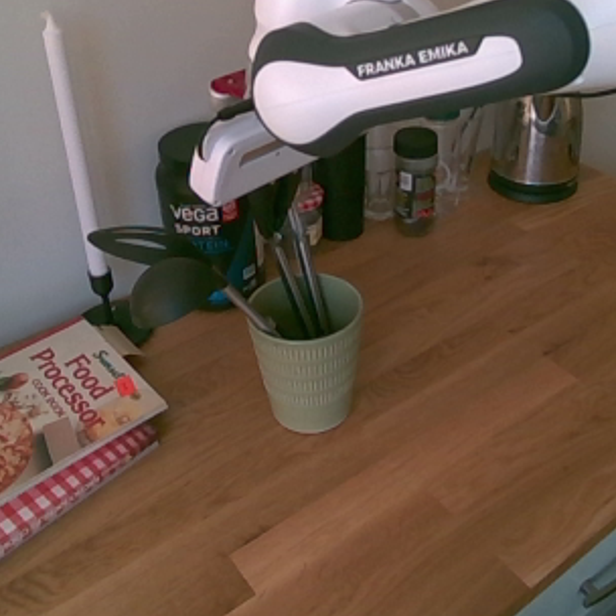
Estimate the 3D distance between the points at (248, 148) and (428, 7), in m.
0.21
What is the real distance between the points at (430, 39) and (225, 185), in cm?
29.5
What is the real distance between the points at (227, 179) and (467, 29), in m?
0.31
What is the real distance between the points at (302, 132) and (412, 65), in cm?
10.5
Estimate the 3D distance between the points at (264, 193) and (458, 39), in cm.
36.6
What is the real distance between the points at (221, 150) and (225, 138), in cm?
1.1
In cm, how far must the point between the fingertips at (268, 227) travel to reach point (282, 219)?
2.2
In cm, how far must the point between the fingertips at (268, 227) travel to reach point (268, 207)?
5.3
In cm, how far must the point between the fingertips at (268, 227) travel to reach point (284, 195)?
5.6
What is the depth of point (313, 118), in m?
0.57
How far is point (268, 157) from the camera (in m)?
0.76
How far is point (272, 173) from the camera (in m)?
0.78
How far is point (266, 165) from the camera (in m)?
0.76
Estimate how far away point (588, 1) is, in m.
0.47
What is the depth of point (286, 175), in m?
0.81
